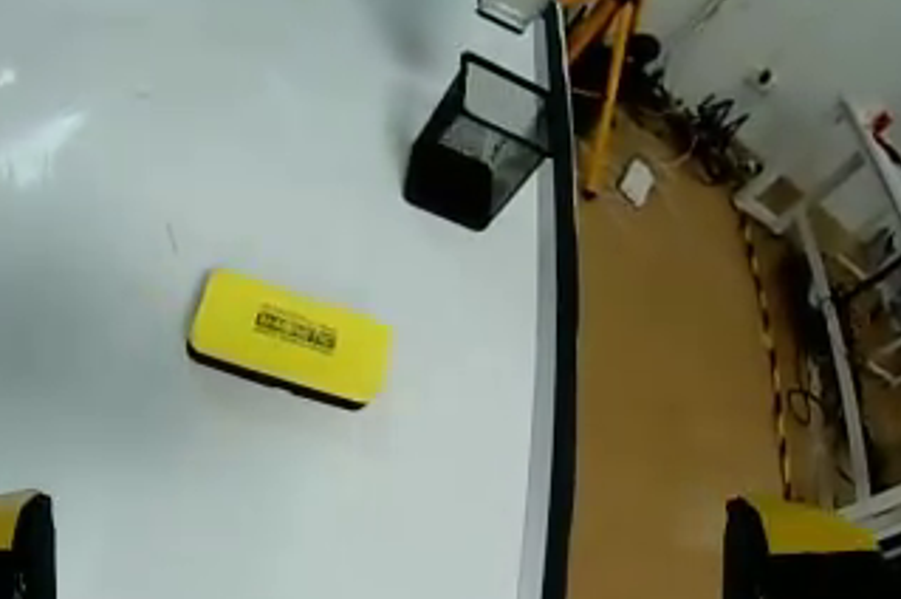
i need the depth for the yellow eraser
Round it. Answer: 32 centimetres.
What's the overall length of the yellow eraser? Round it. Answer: 11 centimetres.
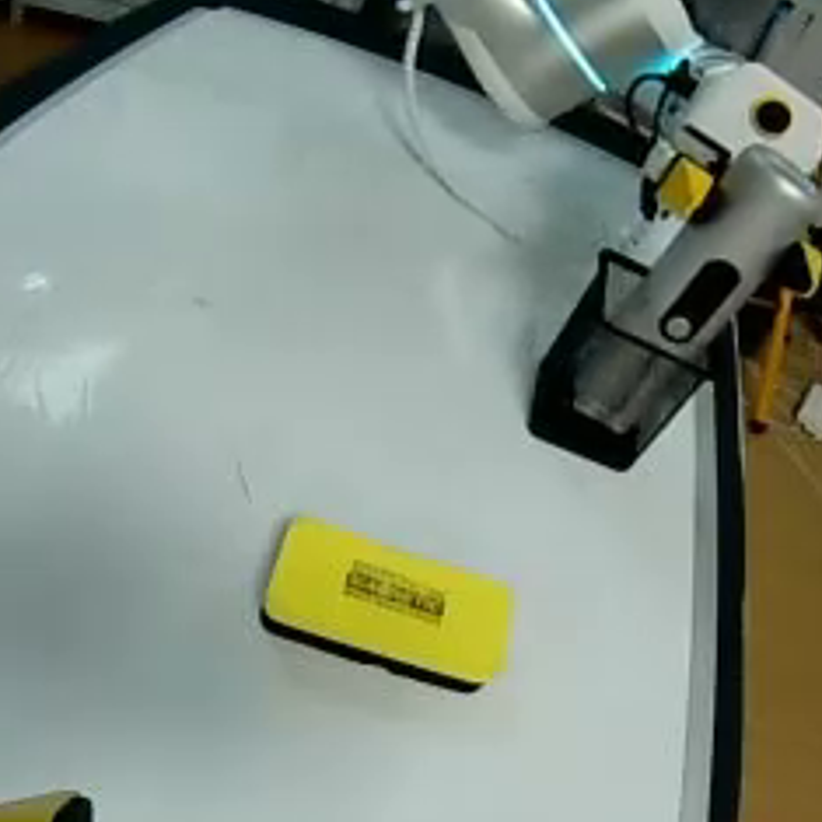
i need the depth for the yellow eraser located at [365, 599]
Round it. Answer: 32 centimetres.
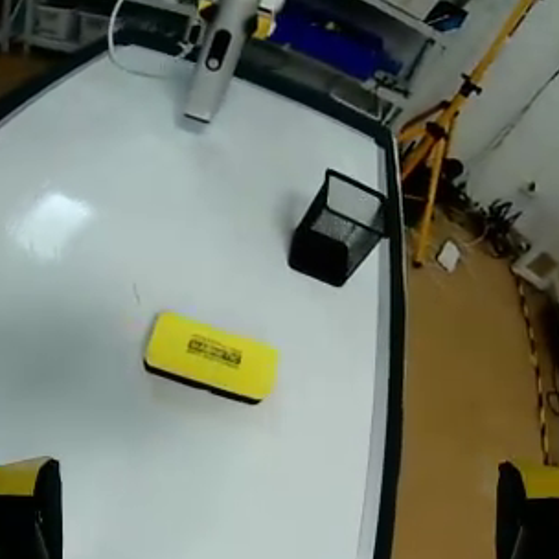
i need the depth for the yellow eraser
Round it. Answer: 31 centimetres.
